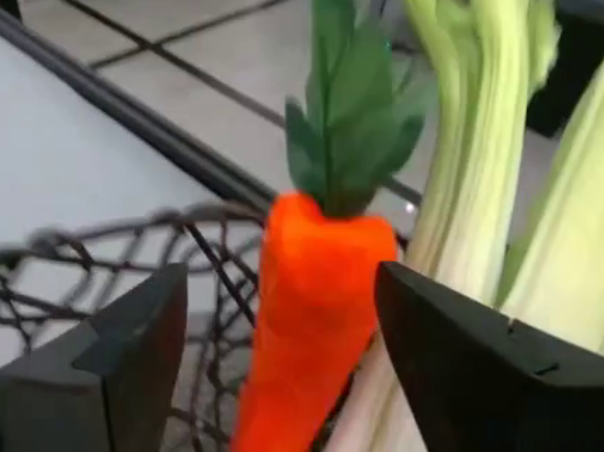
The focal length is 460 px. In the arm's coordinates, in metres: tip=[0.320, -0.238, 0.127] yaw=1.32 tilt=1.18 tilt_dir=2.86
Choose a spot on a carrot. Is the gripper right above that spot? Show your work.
Carrot: pixel (312, 299)
Going straight down, the gripper lands at: (264, 346)
Error right in the picture ≈ 0.011 m
Error up in the picture ≈ 0.005 m
Picture right, in the arm's axes = (cos(yaw), sin(yaw)) = (cos(1.32), sin(1.32)) = (0.248, 0.969)
Picture up, in the arm's axes = (-sin(yaw), cos(yaw)) = (-0.969, 0.248)
Move = error right × picture right + error up × picture up = 0.011 × (0.248, 0.969) + 0.005 × (-0.969, 0.248) = (-0.002, 0.012) m
New position = tip + move = (0.320, -0.238) + (-0.002, 0.012) = (0.318, -0.226) m
Distance to move = √((-0.002)² + 0.012²) = 0.012 m
Lined up (within 0.02 m)? 0.012 < 0.02, so yes
